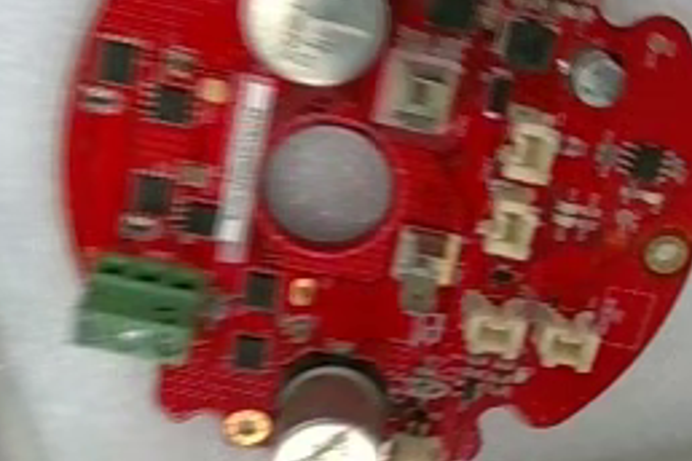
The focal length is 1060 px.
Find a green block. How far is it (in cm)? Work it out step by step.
Pixel: (148, 309)
Edges: (84, 294), (196, 321)
Apparent size = sqrt((196 - 84)^2 + (321 - 294)^2) = 115 px
True size: about 1.6 cm
Depth = focal length * true size / apparent size = 1060 * 1.6 / 115 = 14.7 cm
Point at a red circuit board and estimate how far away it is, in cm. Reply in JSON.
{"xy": [618, 215], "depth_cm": 14.9}
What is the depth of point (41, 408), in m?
0.16
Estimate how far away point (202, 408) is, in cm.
16.2
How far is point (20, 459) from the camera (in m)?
0.17
